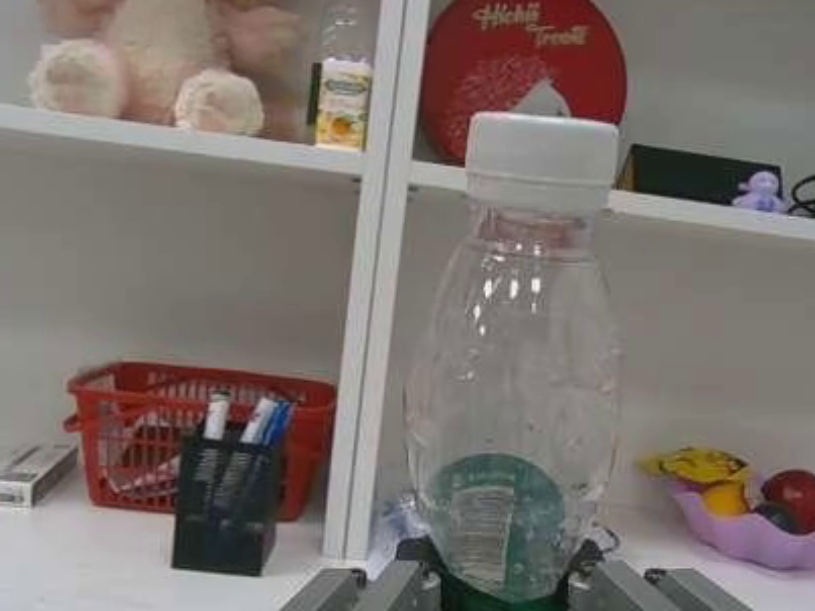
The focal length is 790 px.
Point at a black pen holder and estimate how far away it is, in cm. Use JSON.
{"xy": [229, 480], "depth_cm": 61.7}
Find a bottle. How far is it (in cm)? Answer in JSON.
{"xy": [346, 63], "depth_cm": 67.0}
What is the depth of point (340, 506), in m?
0.68
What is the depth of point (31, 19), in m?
0.81
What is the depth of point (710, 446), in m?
0.96
